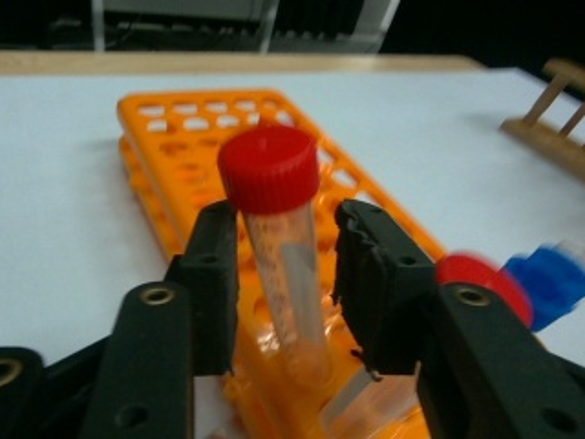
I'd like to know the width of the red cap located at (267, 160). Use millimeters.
21 mm
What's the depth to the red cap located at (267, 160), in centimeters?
8.5 cm
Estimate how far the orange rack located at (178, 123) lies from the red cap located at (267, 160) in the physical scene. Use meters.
0.170 m
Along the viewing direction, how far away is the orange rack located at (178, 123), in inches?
9.5 in
